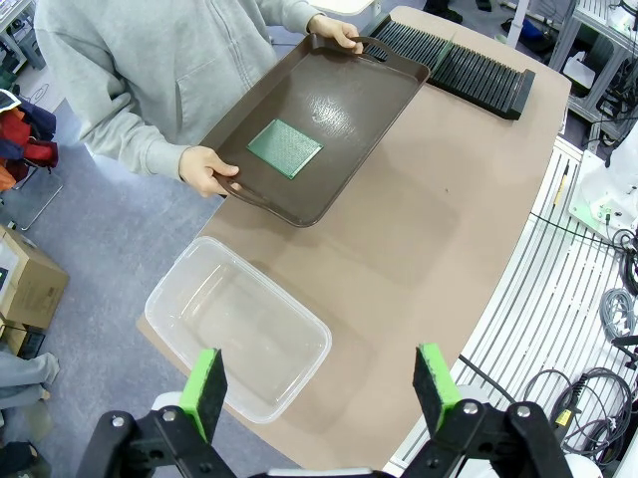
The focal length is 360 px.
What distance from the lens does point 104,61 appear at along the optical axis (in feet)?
1.71

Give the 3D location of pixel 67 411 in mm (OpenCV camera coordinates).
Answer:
(-1405, 938, 1488)

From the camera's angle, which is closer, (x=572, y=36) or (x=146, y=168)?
(x=146, y=168)

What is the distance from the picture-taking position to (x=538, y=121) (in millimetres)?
761

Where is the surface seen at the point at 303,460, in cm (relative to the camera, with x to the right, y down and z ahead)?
(-3.1, 40.9, 59.2)

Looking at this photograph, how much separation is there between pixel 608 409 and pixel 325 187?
89.1cm

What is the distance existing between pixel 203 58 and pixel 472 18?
2.36 m

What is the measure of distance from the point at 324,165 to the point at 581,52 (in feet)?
6.80

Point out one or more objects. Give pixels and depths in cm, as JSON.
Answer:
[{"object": "box", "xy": [239, 335], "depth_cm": 69.0}]

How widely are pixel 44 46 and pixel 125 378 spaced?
158.5 centimetres

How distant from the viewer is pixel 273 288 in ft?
1.99

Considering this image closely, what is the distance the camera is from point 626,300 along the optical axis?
699 millimetres

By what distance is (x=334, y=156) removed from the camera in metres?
0.58

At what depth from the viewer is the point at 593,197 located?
0.77 meters

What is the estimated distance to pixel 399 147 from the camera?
0.78 meters

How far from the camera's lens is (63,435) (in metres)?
1.44

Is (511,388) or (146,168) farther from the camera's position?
(511,388)

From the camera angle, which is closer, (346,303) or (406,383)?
(406,383)
